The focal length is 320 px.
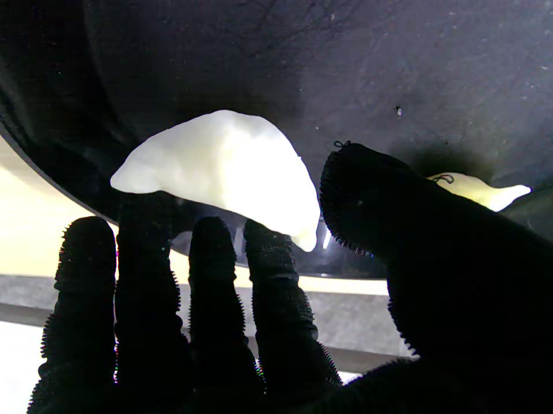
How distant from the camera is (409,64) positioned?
95mm

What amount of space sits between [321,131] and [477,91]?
0.048m

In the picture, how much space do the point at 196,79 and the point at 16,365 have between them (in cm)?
45.1

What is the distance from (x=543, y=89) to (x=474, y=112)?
17 mm

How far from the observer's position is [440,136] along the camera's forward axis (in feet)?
0.403

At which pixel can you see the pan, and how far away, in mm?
(400, 68), 96 mm

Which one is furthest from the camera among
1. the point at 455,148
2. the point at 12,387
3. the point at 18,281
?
the point at 18,281

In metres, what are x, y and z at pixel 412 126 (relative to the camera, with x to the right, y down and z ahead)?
(0.048, -0.029, 0.119)

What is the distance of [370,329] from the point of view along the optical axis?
37.8 cm

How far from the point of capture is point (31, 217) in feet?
0.702

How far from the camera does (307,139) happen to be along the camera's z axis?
0.411 ft

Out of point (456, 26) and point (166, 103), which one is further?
point (166, 103)

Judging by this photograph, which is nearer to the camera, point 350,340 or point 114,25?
point 114,25

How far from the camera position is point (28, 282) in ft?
1.325

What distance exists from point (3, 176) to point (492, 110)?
0.758 ft

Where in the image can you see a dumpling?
[227,168]

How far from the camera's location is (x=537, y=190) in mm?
152

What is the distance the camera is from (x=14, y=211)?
0.682 feet

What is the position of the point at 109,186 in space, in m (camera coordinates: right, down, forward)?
(-0.063, -0.008, 0.113)
